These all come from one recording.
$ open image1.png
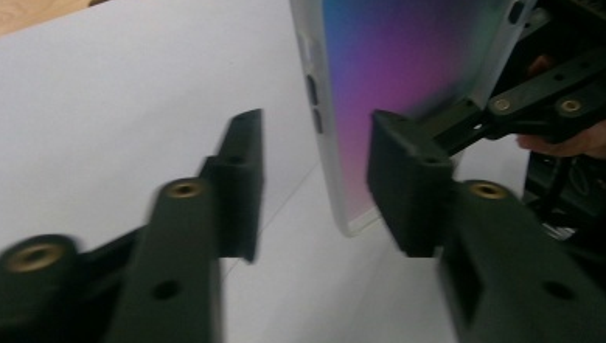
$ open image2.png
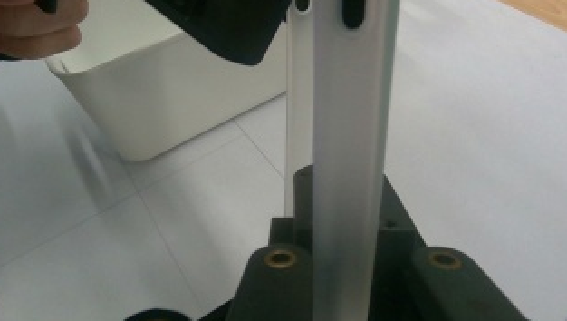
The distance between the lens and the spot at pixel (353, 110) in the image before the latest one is twelve centimetres.
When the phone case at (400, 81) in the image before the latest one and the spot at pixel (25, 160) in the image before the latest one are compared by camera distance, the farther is the spot at pixel (25, 160) in the image before the latest one.
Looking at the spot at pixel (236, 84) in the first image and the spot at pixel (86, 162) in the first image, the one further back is the spot at pixel (236, 84) in the first image.
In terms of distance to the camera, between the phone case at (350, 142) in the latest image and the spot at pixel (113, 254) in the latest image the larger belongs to the spot at pixel (113, 254) in the latest image.
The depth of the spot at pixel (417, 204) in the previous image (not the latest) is nine centimetres.
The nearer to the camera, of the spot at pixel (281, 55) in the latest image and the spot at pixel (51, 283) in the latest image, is the spot at pixel (51, 283) in the latest image.
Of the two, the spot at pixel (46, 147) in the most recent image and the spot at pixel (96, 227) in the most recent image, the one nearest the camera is the spot at pixel (96, 227) in the most recent image.
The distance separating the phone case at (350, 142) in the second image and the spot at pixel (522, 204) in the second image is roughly twenty-four centimetres.
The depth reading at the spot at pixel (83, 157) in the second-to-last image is twenty-six centimetres.
